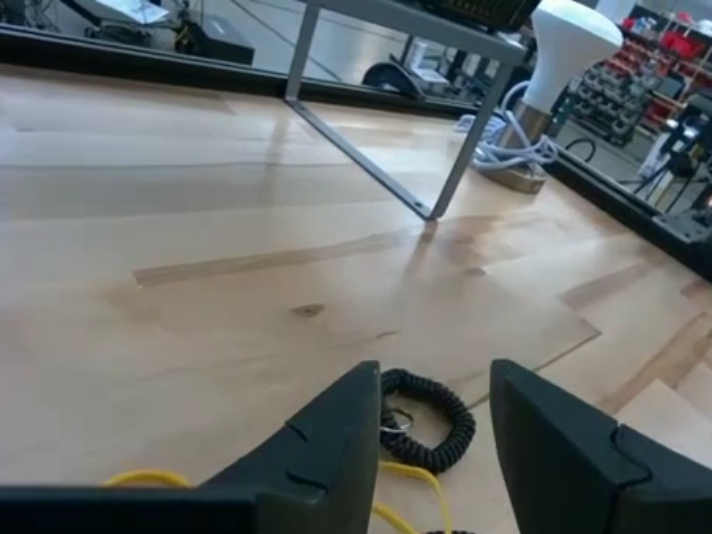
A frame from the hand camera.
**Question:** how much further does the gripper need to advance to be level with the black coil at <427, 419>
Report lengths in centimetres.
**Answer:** That'd be 9.5cm.

